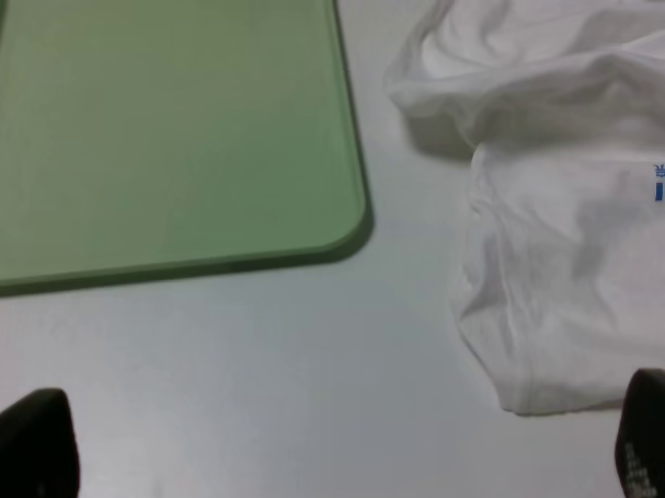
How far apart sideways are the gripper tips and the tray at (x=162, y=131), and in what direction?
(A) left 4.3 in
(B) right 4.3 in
A

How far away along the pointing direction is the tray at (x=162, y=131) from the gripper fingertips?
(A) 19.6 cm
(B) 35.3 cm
B

